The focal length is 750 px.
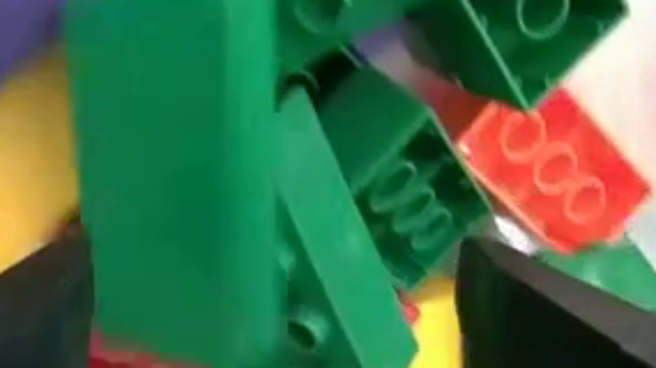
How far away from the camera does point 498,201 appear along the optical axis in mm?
205

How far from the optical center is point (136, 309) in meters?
0.13

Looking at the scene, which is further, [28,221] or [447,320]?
[447,320]

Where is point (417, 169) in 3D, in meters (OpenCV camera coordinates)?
(0.019, -0.004, 0.174)

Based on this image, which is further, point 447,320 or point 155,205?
point 447,320

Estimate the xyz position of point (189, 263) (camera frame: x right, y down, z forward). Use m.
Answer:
(-0.023, 0.013, 0.123)

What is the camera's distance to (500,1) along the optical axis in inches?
6.14

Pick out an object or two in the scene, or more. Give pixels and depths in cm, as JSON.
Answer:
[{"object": "green block", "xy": [166, 164], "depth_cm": 11.8}]

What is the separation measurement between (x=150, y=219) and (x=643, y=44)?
179 mm

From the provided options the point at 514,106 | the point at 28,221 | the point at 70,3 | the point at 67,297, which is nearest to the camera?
the point at 67,297

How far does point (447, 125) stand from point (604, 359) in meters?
0.11

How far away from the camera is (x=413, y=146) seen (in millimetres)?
170

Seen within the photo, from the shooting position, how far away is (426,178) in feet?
0.57

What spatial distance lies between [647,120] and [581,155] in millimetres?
57

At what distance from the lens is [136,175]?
0.395 ft

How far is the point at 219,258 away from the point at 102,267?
23 mm

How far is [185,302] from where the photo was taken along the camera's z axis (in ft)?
0.41

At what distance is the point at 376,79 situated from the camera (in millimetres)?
159
